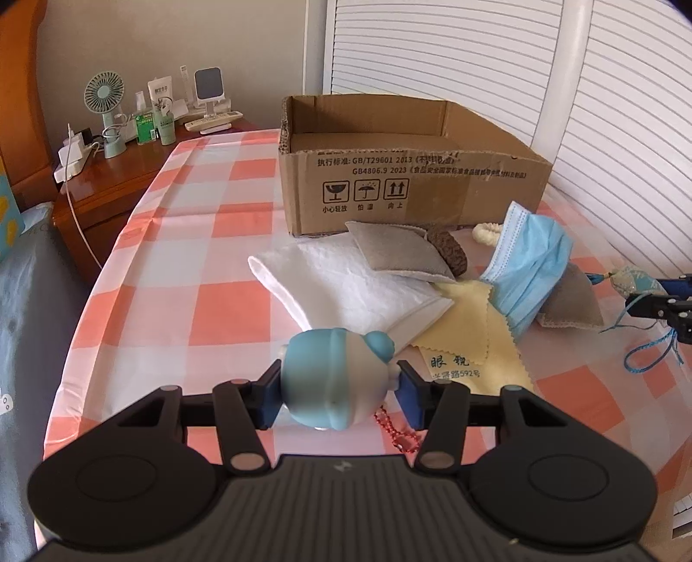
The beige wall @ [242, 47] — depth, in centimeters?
It's roughly 70.6 cm from the lens.
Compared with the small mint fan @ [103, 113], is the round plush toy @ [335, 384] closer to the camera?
Yes.
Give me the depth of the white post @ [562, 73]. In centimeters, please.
Roughly 32.3 cm from the viewpoint.
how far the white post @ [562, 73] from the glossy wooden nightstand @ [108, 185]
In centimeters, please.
77.8 cm or so.
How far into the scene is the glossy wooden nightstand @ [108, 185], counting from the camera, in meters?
It's roughly 0.445 m from the lens.
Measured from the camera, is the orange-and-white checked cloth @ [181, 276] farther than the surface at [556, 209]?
No.
